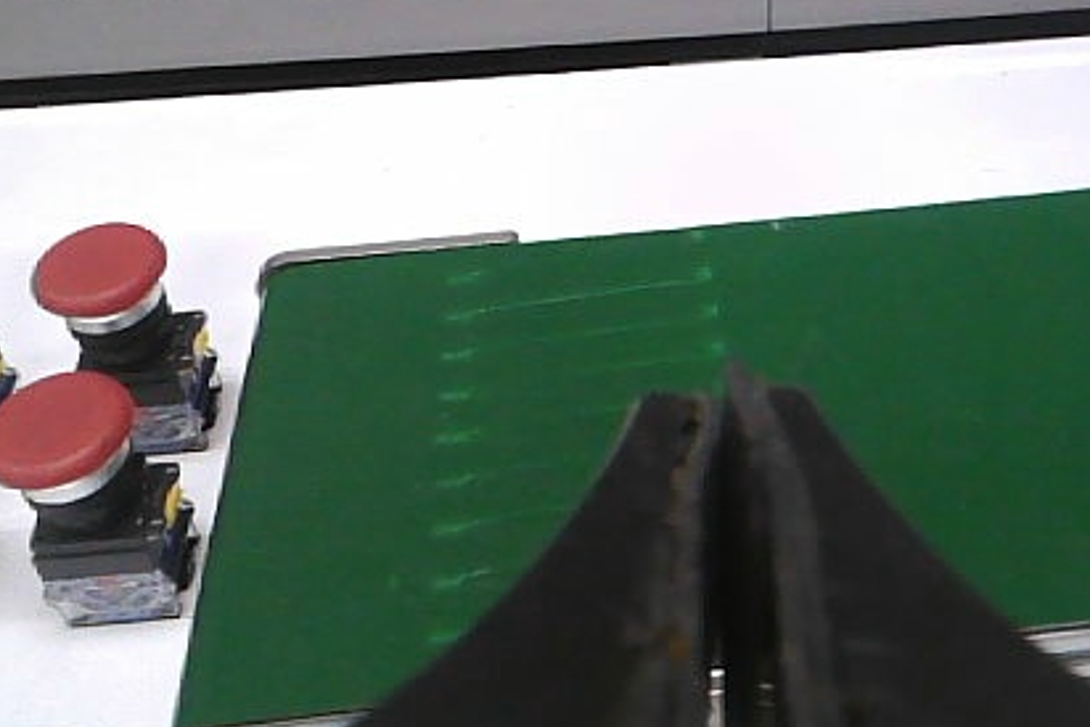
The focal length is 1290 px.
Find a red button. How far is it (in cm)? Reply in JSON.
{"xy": [96, 273], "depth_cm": 38.7}
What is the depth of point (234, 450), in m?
0.35
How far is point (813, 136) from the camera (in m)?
0.55
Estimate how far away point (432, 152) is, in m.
0.55
